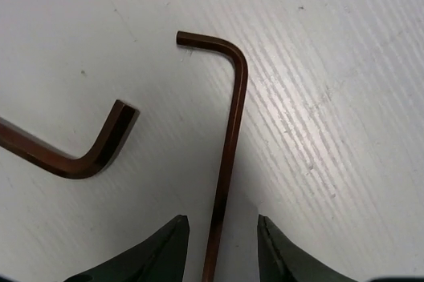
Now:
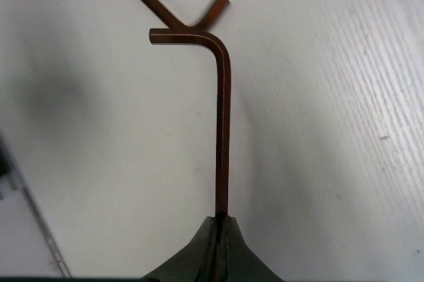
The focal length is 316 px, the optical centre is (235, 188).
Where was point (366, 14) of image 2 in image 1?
[333, 175]
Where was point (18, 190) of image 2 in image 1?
out of view
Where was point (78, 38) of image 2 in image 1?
out of view
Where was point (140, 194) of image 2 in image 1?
out of view
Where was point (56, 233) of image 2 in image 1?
out of view
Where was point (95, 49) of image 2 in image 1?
out of view
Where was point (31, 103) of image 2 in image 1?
out of view
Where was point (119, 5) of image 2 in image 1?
out of view
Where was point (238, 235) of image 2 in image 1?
on the gripper
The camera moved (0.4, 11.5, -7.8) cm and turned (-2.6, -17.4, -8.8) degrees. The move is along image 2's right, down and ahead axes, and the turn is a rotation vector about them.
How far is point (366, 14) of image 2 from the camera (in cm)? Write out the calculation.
Match in image 1: (333, 175)
Lens distortion: small
Corrected for the turn = (333, 175) rotated by (2.6, 17.4, 8.8) degrees = (455, 183)
Parallax in y = 183 − 14 = 169 px
Pixels from centre = 183 − 188 = -5 px
Depth = (focal length × move down − pixels from centre × move ahead) ÷ parallax = (316 × 11.5 − (-5) × (-7.8)) ÷ 169 = (3634 − 39) ÷ 169 = 3595 ÷ 169 = 21.3 cm
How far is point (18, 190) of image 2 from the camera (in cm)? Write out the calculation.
Match in image 1: out of view, so can't triangulate
Depth ≈ 34.9 cm
